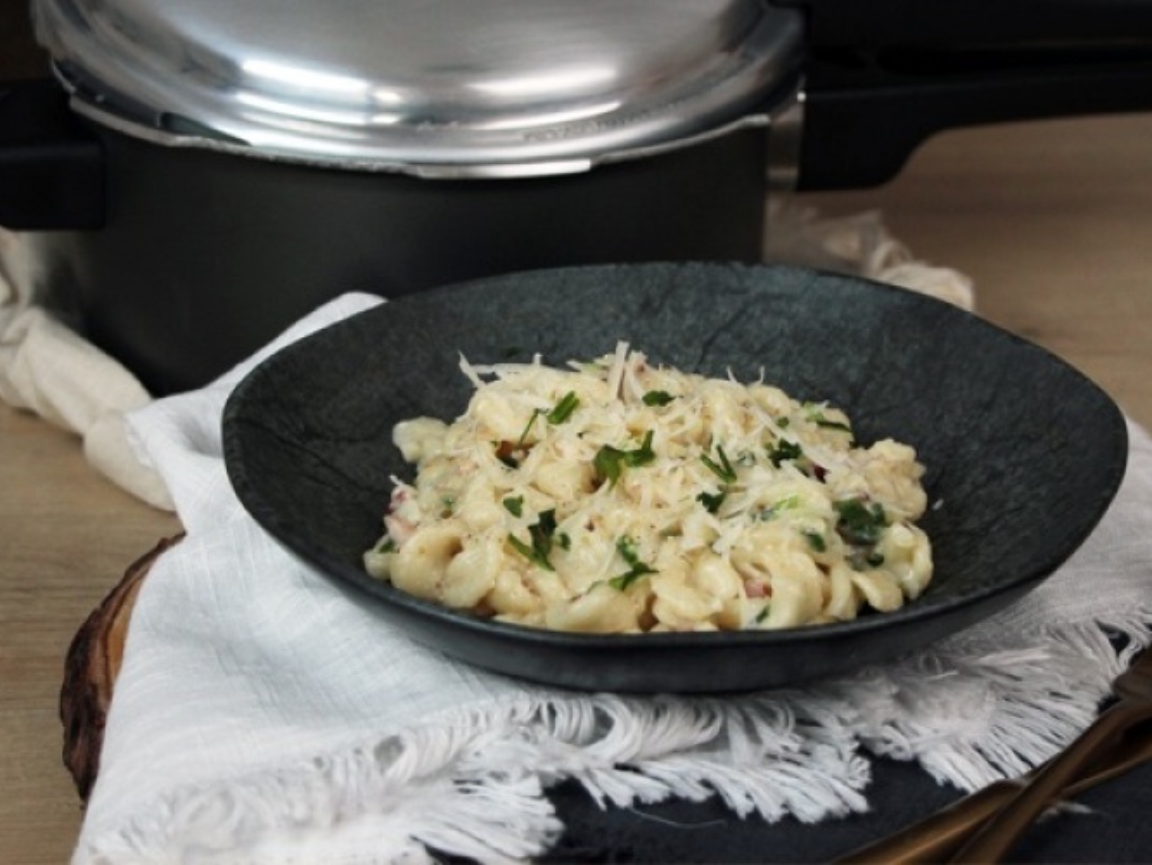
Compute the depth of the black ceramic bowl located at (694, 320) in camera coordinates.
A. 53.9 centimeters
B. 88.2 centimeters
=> B
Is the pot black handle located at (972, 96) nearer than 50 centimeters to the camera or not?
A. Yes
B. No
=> B
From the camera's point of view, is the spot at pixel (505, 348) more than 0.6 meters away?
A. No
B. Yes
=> B
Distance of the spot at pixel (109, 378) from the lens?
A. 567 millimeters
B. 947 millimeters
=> B
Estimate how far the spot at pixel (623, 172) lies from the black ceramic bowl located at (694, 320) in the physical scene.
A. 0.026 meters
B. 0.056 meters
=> B
